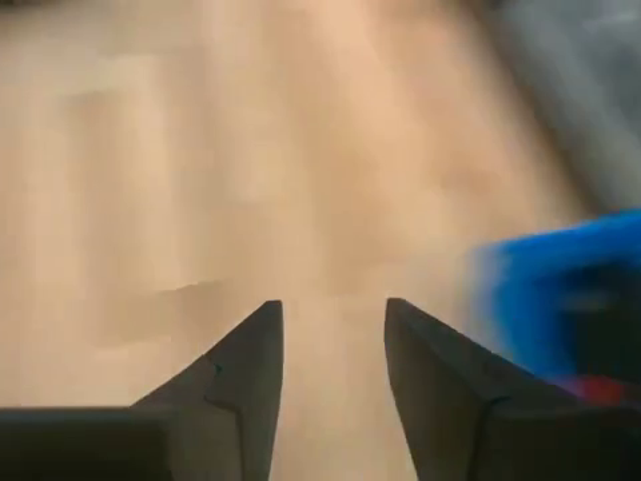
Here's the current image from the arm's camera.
1. Is the spot at x=589, y=123 out past 200 millimeters from the camera?
yes
2. If I drew a straight line from the spot at x=196, y=155 to the spot at x=589, y=123, how long would it be? In millimeters, please.
283 millimeters
3. What's the distance between the spot at x=170, y=253 and the spot at x=287, y=35? In millimeters, please.
204 millimeters
